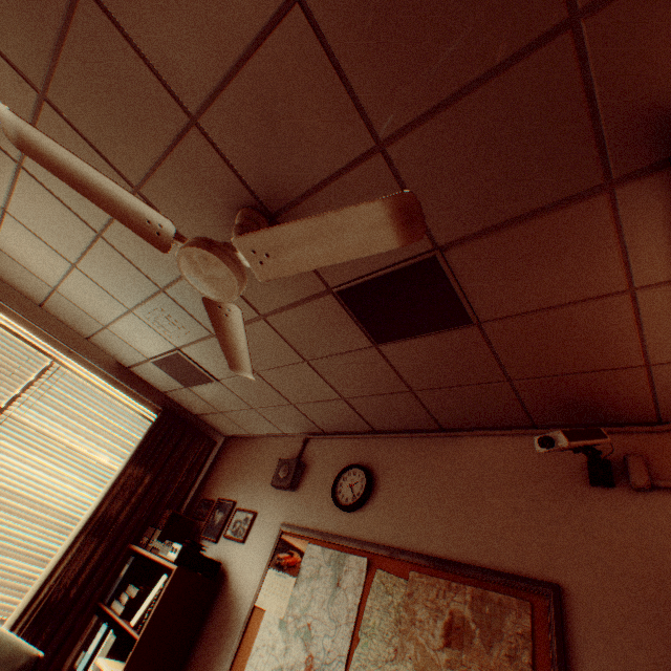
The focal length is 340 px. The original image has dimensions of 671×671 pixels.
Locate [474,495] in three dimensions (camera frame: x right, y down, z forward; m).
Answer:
(0.98, 1.13, 2.38)

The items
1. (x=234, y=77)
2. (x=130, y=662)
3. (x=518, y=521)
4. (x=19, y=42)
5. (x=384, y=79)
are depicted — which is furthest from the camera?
(x=130, y=662)

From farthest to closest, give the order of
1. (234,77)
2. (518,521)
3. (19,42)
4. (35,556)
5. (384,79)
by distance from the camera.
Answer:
(35,556) > (518,521) > (19,42) > (234,77) > (384,79)

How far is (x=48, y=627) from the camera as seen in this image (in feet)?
10.0

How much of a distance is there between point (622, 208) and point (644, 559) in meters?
1.74

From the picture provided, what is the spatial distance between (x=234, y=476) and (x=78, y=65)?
4003 millimetres

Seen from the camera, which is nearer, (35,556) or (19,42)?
(19,42)

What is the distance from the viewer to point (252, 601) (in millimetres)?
2814

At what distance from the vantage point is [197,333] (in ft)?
9.77

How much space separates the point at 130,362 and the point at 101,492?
1.43 meters

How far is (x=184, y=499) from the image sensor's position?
4.20m

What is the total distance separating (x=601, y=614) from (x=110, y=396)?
4766 millimetres

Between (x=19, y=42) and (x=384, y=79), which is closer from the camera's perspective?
(x=384, y=79)

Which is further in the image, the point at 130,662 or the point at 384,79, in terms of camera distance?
the point at 130,662

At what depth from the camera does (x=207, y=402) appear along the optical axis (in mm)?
4160

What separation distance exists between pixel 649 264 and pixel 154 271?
2860 millimetres

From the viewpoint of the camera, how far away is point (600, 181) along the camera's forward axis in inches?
48.0

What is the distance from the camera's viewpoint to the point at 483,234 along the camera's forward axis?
1.51 m

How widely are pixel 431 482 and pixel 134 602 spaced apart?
9.64 feet

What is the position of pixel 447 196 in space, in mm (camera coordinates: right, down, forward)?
(475, -592, 1429)

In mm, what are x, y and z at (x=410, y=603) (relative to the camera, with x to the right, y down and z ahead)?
(478, 1708, 2139)

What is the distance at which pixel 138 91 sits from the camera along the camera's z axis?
1.52 m

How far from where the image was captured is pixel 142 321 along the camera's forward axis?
3135 millimetres
